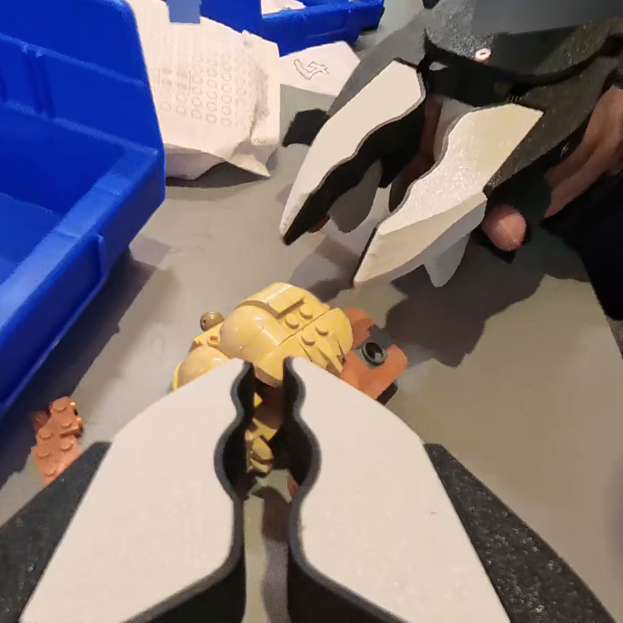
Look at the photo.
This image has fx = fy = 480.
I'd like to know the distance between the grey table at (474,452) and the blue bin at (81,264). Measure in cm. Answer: Estimated: 18.8 centimetres.
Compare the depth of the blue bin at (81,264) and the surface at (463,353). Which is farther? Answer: My answer is the surface at (463,353).
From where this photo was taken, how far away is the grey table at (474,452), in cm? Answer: Roughly 22.2 centimetres from the viewpoint.
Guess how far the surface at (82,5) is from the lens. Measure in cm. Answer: Estimated at 20.6 centimetres.
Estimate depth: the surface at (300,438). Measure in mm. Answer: The camera is 95 millimetres from the surface at (300,438).
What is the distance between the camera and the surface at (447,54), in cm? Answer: Around 23.3 centimetres.
